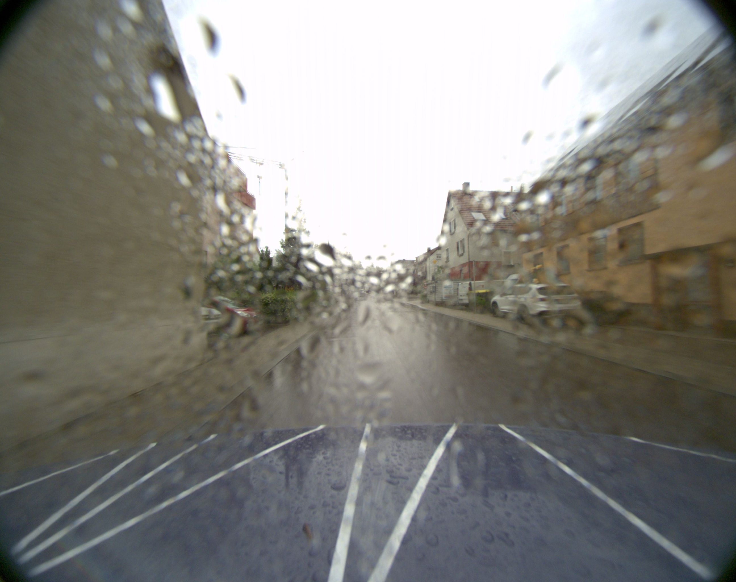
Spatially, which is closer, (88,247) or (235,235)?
(88,247)

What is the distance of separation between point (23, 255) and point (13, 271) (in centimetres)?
19

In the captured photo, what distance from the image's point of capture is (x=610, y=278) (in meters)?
9.94

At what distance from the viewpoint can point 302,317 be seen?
15.1 meters

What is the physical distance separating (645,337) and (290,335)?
11559mm

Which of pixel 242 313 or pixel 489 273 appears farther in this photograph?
pixel 489 273

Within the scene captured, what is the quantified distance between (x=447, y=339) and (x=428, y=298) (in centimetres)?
1909

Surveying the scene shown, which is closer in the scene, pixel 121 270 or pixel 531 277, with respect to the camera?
pixel 121 270

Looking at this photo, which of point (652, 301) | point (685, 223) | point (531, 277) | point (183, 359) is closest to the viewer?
point (183, 359)

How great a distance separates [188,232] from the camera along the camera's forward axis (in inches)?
207

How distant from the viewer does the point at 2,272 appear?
8.44 feet

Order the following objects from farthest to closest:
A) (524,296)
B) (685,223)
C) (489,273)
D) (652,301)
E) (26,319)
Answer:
(489,273) → (524,296) → (652,301) → (685,223) → (26,319)

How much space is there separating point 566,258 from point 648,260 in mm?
4404

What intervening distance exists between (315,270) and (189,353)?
78.7 feet

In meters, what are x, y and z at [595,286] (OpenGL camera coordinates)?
(9.31, 0.28, -10.63)

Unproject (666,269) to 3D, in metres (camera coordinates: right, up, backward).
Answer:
(9.14, 0.75, -7.96)

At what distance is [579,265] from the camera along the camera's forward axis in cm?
1148

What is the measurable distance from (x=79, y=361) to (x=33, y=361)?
1.44 ft

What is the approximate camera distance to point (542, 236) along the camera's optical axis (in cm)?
1409

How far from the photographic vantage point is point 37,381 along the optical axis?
283 centimetres

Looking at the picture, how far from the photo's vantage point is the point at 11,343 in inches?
104

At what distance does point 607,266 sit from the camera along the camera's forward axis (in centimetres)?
995

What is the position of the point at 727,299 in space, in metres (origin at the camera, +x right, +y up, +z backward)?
(9.04, -0.13, -6.52)
